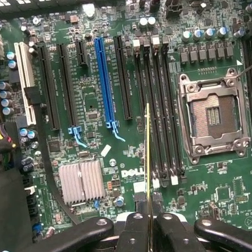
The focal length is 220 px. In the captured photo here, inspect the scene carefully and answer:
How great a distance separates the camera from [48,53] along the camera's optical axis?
9.64 inches

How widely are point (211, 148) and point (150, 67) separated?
113 millimetres

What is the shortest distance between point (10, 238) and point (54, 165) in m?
0.08

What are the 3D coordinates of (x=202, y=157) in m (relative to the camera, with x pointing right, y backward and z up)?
(0.087, -0.252, -0.036)

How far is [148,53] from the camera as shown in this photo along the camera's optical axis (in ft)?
0.79

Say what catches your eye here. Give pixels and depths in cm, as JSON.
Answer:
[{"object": "white latches", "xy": [174, 180], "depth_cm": 23.4}, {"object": "motherboard", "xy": [96, 111], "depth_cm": 24.8}, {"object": "empty processor socket", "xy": [211, 111], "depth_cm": 24.6}]

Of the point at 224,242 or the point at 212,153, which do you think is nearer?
the point at 224,242

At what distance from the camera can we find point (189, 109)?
24.6cm

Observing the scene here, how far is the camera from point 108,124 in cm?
24.0

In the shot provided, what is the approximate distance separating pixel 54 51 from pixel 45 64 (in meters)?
0.02

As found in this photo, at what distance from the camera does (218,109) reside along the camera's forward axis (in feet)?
0.81

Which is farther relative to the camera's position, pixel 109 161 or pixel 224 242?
pixel 109 161

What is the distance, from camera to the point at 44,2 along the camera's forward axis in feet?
0.76

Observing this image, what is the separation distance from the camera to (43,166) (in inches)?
9.81

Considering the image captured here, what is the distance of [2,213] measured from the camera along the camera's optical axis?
184 mm

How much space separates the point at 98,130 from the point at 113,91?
4.6 centimetres

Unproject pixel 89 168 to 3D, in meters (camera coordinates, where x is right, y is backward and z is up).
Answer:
(-0.040, -0.244, -0.047)
